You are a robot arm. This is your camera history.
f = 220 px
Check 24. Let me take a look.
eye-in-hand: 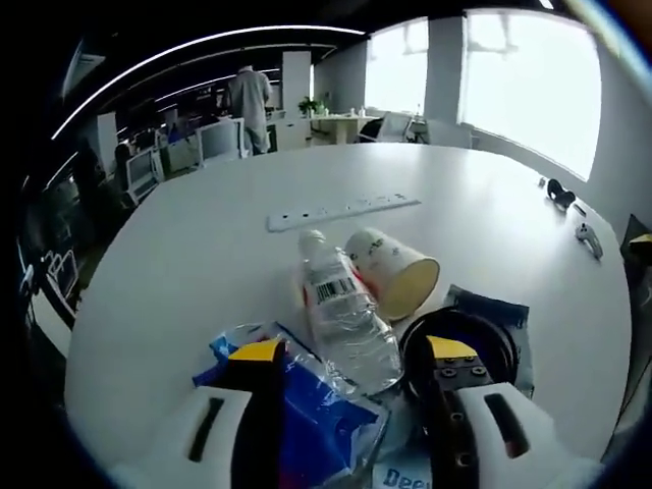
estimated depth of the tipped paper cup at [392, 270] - 0.166 meters.
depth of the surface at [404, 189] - 0.452 meters.
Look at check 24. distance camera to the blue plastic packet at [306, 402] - 0.113 meters.
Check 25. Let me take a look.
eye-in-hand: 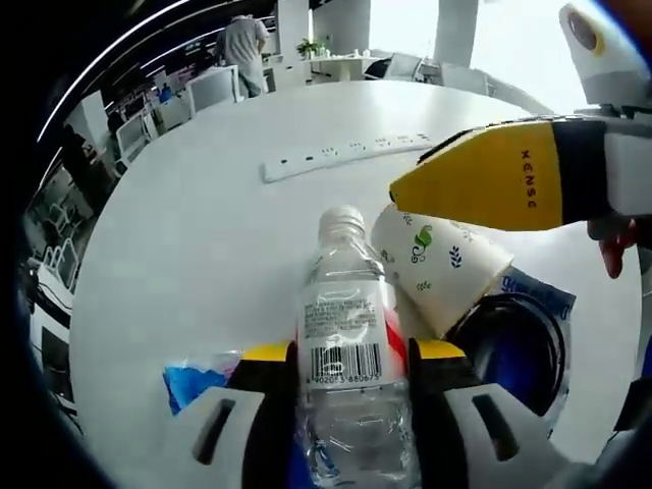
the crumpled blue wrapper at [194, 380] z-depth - 0.076 meters.
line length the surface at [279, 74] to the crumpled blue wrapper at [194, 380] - 2.985 meters.
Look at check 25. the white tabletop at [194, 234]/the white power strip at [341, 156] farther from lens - The white power strip.
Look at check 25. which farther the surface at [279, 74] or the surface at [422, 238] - The surface at [279, 74].
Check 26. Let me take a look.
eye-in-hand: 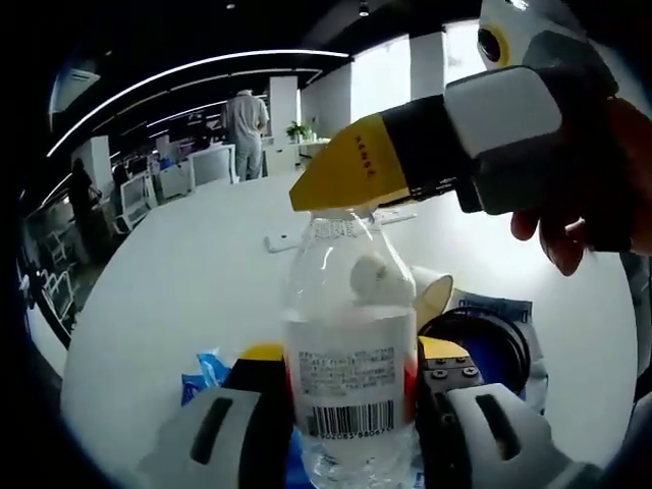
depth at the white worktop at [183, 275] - 0.256 meters.
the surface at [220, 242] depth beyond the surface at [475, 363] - 0.198 meters.
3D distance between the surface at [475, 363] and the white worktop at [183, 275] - 0.376 meters.
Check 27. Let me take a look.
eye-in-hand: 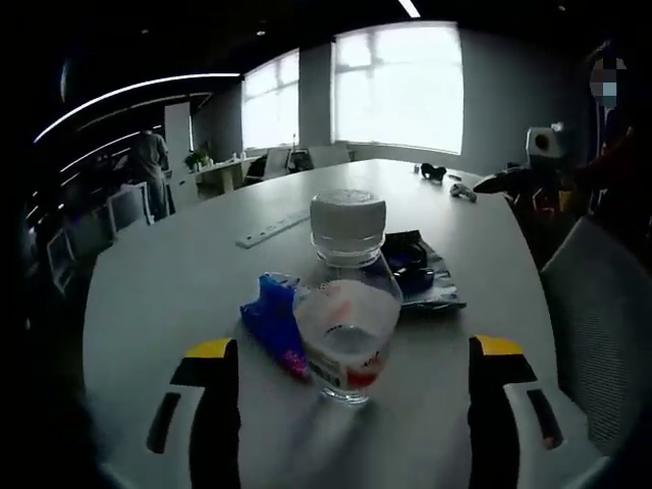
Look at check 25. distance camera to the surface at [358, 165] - 0.249 meters.
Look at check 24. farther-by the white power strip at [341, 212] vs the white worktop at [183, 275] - 0.129 meters.
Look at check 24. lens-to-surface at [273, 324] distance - 0.187 meters.
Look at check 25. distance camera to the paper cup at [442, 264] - 0.102 meters.
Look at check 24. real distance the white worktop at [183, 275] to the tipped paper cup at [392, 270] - 0.264 meters.
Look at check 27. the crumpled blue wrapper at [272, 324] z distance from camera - 0.222 meters.
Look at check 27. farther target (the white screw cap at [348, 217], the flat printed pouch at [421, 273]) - The flat printed pouch.
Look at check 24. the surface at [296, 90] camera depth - 4.150 meters.
